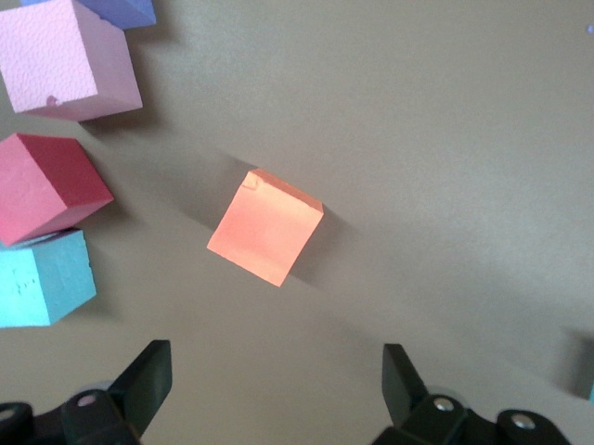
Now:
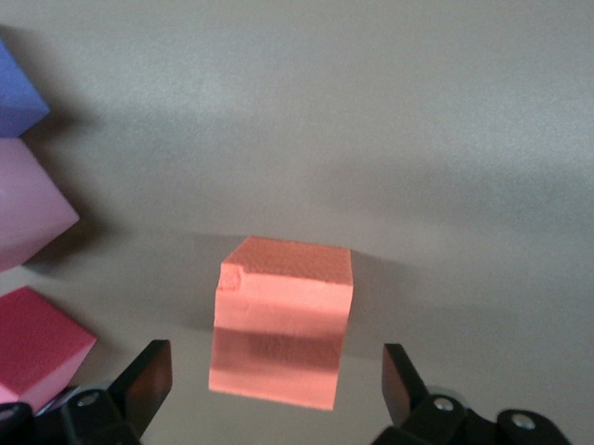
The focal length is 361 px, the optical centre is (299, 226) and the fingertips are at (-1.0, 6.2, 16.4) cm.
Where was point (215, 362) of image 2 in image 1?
[220, 230]
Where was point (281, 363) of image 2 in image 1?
[260, 247]
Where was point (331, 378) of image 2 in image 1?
[284, 271]
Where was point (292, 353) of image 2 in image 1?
[270, 243]
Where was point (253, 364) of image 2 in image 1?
[243, 240]
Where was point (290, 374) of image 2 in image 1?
[263, 256]
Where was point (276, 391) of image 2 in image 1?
[249, 263]
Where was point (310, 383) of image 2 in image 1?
[272, 267]
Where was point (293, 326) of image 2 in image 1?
[278, 225]
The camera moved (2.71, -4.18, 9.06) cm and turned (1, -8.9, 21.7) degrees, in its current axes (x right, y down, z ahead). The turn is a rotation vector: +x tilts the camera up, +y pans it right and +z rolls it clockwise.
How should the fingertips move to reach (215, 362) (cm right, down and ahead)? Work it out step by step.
Same point in image 1: (220, 230)
Lens distortion: small
Without the rotation = (220, 230) rotated by (-1, 8.9, -21.7) degrees = (284, 254)
Parallax in y = 254 - 362 = -108 px
Pixels from centre = 254 - 226 = 28 px
Depth = (focal length * move down - pixels from centre * move ahead) / parallax = (361 * (-4.18) - 28 * 9.06) / (-108) = (-1508.98 - 253.68) / (-108) = -1762.66 / (-108) = 16.3 cm
Right of the camera = (x - centre x) * depth / focal length = (215 - 299) * 16.3 / 361 = -3.8 cm
Down from the camera = (y - centre y) * depth / focal length = (362 - 226) * 16.3 / 361 = 6.1 cm
From the fingertips = (right, down, depth) - fingertips = (-3.8, 6.1, 16.3) - (-1.0, 6.2, 16.4) = (-2.8, -0.1, -0.1) cm
Would closing now pinch that exact spot? maybe
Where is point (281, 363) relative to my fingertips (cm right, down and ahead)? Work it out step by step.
Same point in image 1: (260, 247)
Lens distortion: small
Without the rotation = (260, 247) rotated by (-1, 8.9, -21.7) degrees = (327, 256)
Parallax in y = 256 - 363 = -107 px
Pixels from centre = 256 - 226 = 30 px
Depth = (focal length * move down - pixels from centre * move ahead) / parallax = (361 * (-4.18) - 30 * 9.06) / (-107) = (-1508.98 - 271.8) / (-107) = -1780.78 / (-107) = 16.6 cm
Right of the camera = (x - centre x) * depth / focal length = (281 - 299) * 16.6 / 361 = -0.8 cm
Down from the camera = (y - centre y) * depth / focal length = (363 - 226) * 16.6 / 361 = 6.3 cm
From the fingertips = (right, down, depth) - fingertips = (-0.8, 6.3, 16.6) - (-1.0, 6.2, 16.4) = (0.2, 0.1, 0.2) cm
Would closing now pinch that exact spot? yes
